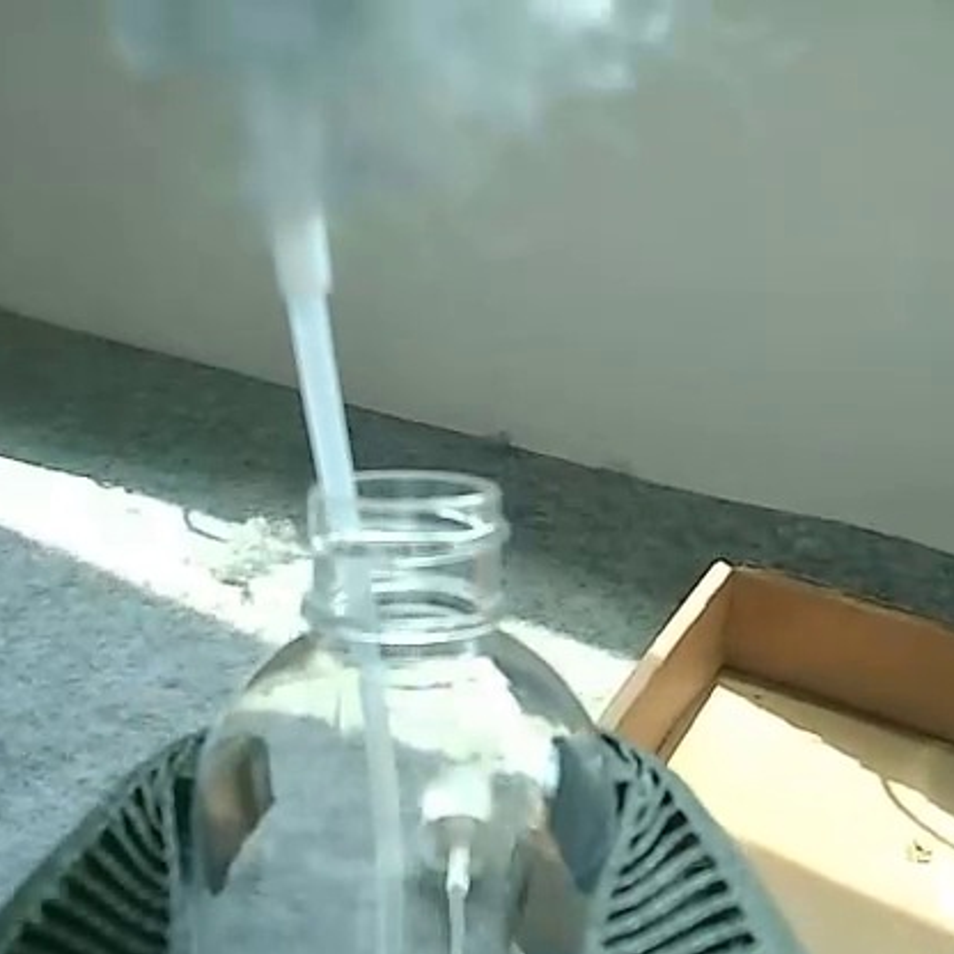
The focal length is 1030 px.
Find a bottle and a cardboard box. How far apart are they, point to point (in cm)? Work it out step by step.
Bottle: pixel (404, 819), depth ≈ 10.2 cm
Cardboard box: pixel (842, 728), depth ≈ 34.0 cm
Gap in the image plane ≈ 13.8 cm
Depth gap = 34.0 − 10.2 = 23.8 cm
Straight-line distance = √(gap in the image plane² + depth gap²) = √(13.8² + 23.8²) = 27.5 cm
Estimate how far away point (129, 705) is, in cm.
34.0
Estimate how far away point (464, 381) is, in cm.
52.8
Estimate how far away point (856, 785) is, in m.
0.318
